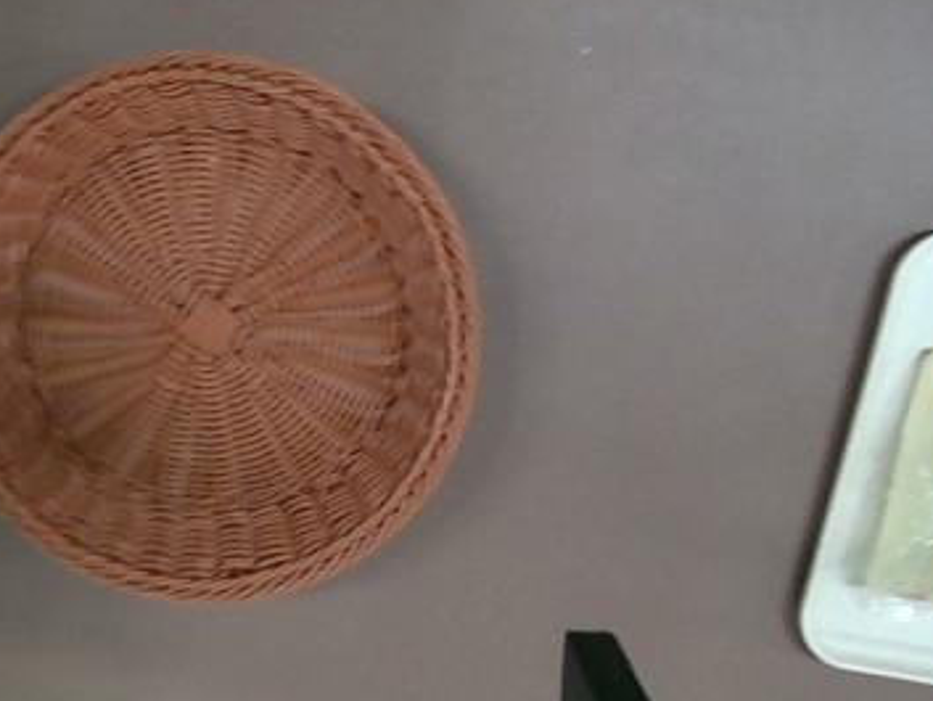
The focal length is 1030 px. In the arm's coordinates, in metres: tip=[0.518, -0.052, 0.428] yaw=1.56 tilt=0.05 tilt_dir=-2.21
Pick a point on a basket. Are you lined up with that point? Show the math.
Basket: pixel (202, 324)
Where the gripper would land: (347, 307)
Offset right in the picture ≈ -0.082 m
Offset up in the picture ≈ -0.008 m
Picture right, in the arm's axes = (cos(yaw), sin(yaw)) = (cos(1.56), sin(1.56)) = (0.011, 1.000)
Picture up, in the arm's axes = (-sin(yaw), cos(yaw)) = (-1.000, 0.011)
Move = offset right × picture right + offset up × picture up = -0.082 × (0.011, 1.000) + (-0.008) × (-1.000, 0.011) = (0.007, -0.082) m
Goal = tip + move = (0.518, -0.052) + (0.007, -0.082) = (0.525, -0.134) m
Length of the move = √(0.007² + (-0.082)²) = 0.082 m
Lined up (within 0.02 m)? 0.082 ≥ 0.02, so no
